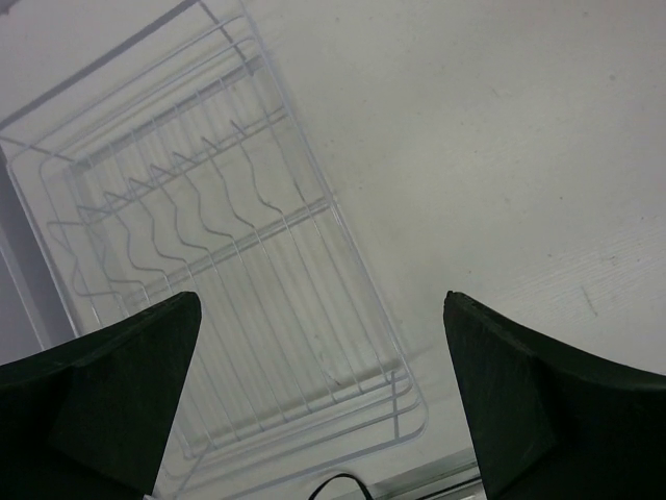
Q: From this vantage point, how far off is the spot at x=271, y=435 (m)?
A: 0.447 meters.
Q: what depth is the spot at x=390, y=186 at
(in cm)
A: 41.2 centimeters.
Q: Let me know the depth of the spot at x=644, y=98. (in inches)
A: 14.3 inches.
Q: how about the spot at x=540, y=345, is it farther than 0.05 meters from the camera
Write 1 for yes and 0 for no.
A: 1
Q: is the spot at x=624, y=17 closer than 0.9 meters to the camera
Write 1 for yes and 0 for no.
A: 1
